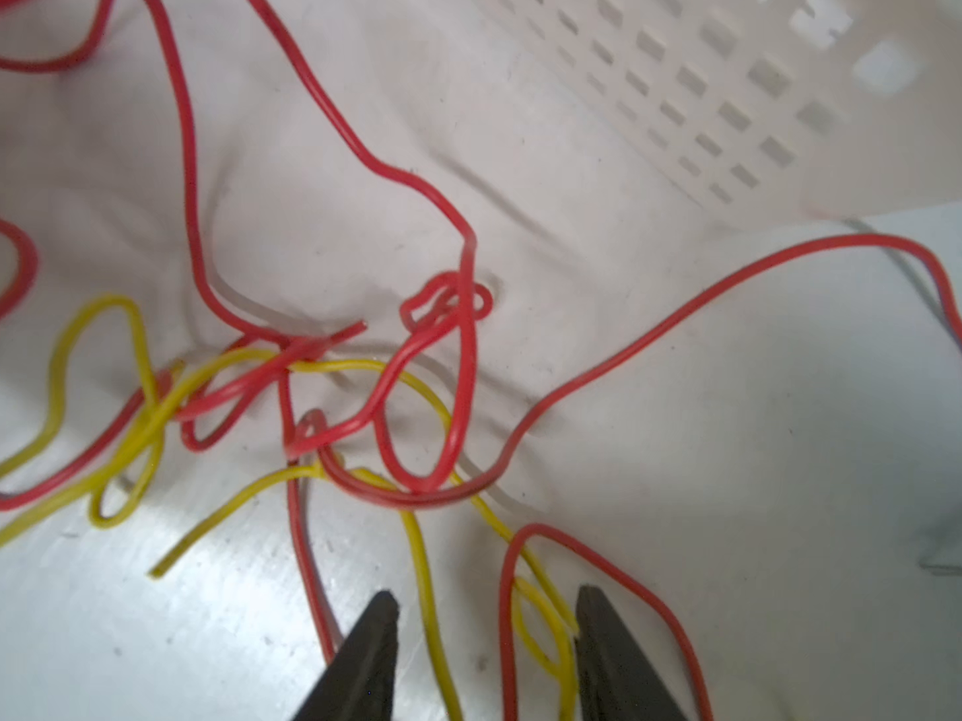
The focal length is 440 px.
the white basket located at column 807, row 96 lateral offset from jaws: 0.05 meters to the right.
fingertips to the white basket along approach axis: 0.02 meters.
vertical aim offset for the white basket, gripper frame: 0.09 meters up.
